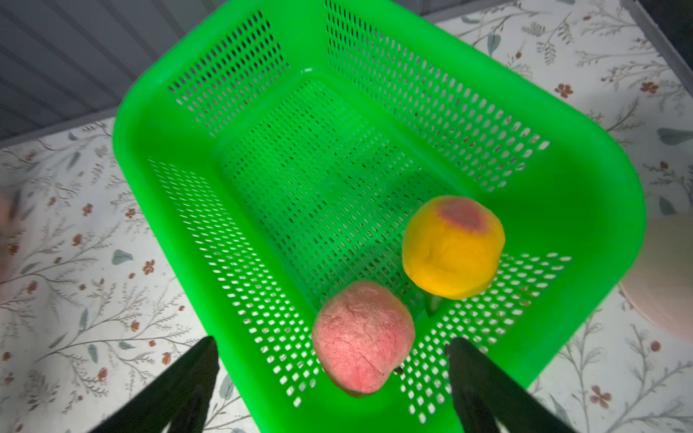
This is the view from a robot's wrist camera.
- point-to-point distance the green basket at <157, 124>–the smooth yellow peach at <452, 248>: 12 inches
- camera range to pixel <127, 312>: 11 inches
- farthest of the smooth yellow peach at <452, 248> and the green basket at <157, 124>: the green basket
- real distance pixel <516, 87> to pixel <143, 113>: 13 inches
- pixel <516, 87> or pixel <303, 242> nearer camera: pixel <516, 87>
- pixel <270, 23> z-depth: 11 inches
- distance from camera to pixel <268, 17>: 10 inches
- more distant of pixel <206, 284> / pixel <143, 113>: pixel <143, 113>
